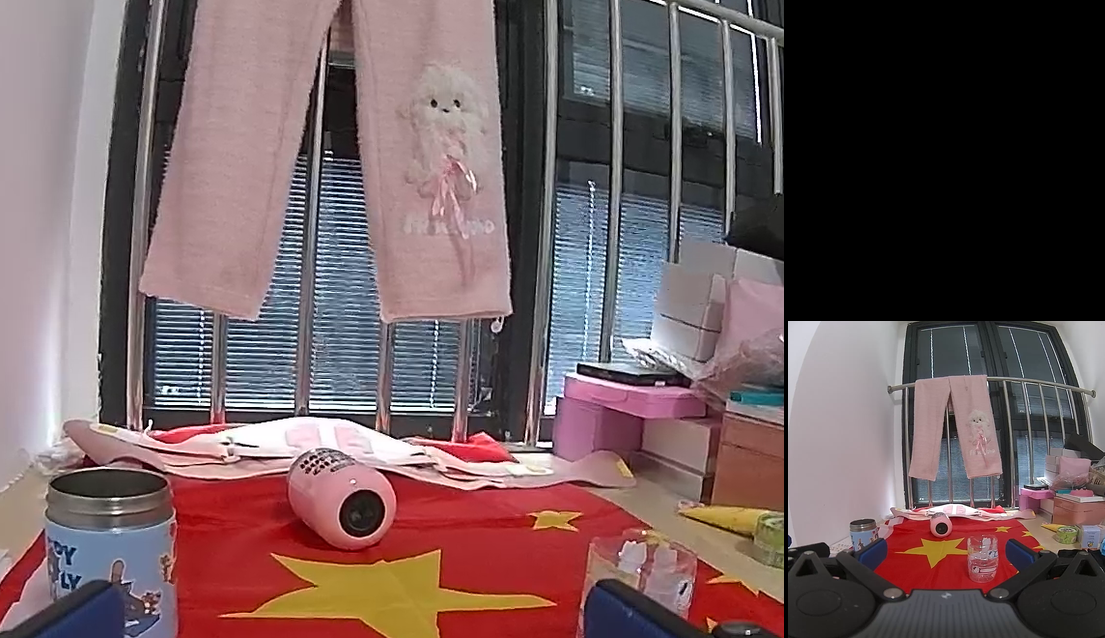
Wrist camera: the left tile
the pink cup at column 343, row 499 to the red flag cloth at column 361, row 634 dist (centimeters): 18.1
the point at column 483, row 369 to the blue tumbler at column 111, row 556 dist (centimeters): 95.6
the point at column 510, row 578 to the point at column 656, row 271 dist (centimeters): 84.3
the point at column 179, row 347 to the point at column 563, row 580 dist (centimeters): 78.4
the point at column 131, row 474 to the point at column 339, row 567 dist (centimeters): 23.4
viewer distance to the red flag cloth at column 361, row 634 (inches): 18.2
